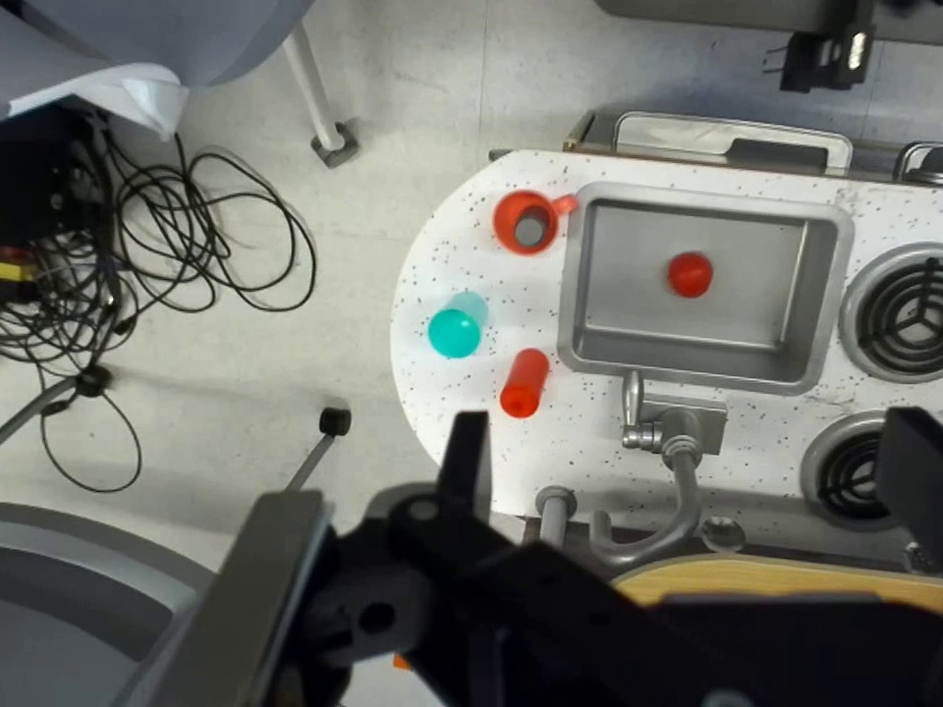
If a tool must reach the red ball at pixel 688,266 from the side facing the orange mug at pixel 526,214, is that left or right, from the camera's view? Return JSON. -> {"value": "left"}
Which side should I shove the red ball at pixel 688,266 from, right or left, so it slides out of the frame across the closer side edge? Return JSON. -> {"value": "left"}
